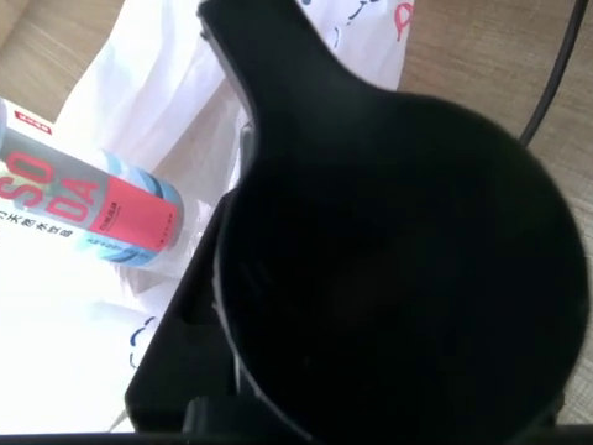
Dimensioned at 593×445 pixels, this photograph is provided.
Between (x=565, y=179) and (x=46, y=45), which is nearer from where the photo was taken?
(x=565, y=179)

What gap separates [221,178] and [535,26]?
214 mm

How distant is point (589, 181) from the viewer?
201mm

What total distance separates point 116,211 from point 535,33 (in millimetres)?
252

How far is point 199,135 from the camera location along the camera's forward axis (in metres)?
0.302

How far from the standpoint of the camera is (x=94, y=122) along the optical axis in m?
0.289

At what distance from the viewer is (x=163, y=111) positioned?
0.299 m

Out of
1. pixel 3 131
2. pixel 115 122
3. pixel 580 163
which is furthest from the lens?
pixel 115 122

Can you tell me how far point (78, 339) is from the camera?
7.53 inches

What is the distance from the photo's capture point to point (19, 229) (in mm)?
174

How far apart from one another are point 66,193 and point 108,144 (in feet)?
0.433

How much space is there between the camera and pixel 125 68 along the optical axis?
0.953 ft

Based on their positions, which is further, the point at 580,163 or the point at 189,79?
the point at 189,79

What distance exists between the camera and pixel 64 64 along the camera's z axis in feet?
1.513

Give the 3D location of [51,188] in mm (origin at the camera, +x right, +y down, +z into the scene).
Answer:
(-109, -15, 172)

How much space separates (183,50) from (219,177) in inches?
3.86

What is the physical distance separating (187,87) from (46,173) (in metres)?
0.153

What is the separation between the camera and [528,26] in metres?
0.237

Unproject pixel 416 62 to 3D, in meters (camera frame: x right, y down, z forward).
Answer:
(0.076, -0.102, 0.258)

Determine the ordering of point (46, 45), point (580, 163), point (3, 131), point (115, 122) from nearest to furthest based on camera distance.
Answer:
point (3, 131) < point (580, 163) < point (115, 122) < point (46, 45)

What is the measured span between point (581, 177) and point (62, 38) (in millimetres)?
560

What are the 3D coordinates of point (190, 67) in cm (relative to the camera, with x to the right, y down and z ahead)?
(-7.9, -11.5, 29.4)

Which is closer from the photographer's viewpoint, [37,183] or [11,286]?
[37,183]
